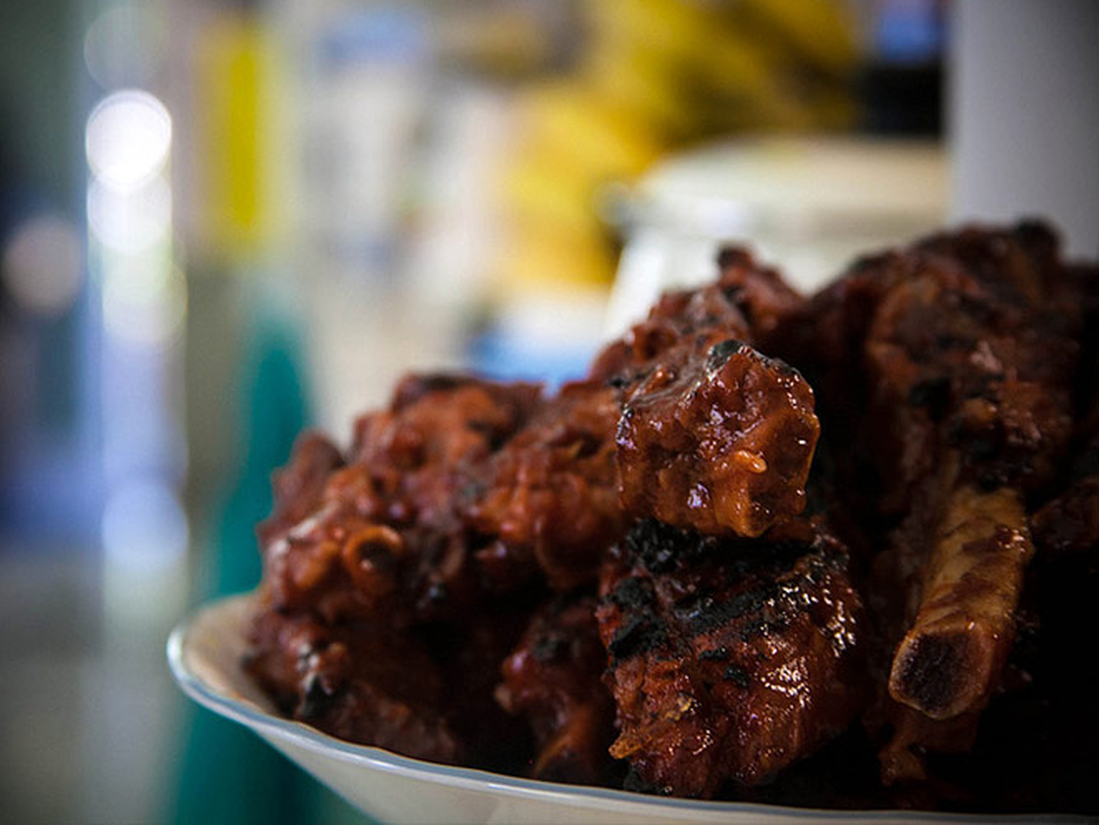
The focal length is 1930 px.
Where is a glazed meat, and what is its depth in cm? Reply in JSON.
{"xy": [951, 454], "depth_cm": 35.4}
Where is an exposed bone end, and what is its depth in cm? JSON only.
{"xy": [945, 669], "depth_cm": 31.9}
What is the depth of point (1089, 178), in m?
0.495
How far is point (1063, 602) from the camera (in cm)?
34.3
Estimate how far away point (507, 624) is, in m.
0.378
